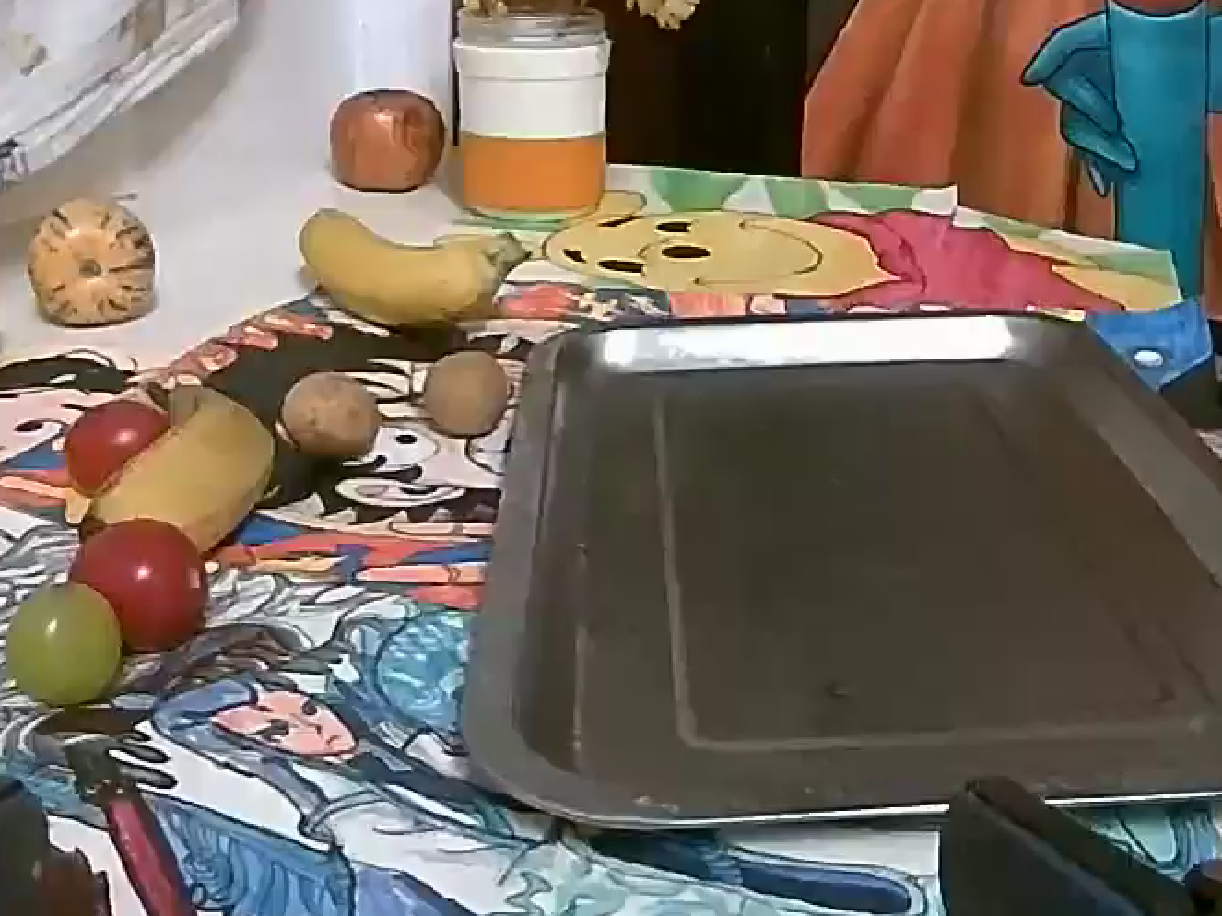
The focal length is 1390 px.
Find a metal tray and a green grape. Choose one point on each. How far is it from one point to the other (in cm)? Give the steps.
Metal tray: at (920, 771), depth ≈ 25.8 cm
Green grape: at (63, 642), depth ≈ 27.8 cm
Gap in the image plane ≈ 17.5 cm
Depth gap = 27.8 − 25.8 = 2.0 cm
Straight-line distance = √(gap in the image plane² + depth gap²) = √(17.5² + 2.0²) = 17.6 cm
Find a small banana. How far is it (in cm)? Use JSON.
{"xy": [183, 467], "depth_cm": 34.2}
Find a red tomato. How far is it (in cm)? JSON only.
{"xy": [137, 581], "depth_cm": 29.9}
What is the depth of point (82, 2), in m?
0.56
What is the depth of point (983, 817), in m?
0.11
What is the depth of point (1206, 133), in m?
0.85
